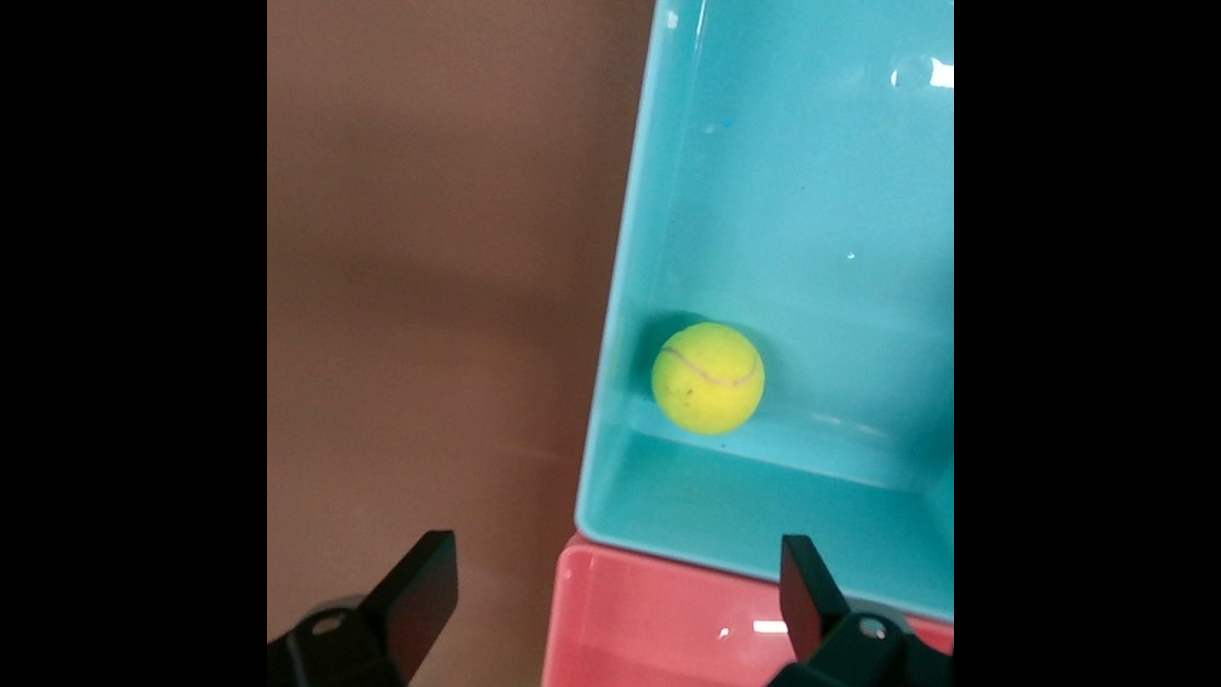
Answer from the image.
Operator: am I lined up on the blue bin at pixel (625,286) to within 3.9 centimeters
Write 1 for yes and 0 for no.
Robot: 0
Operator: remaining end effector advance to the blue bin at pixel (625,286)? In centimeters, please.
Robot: 10.1
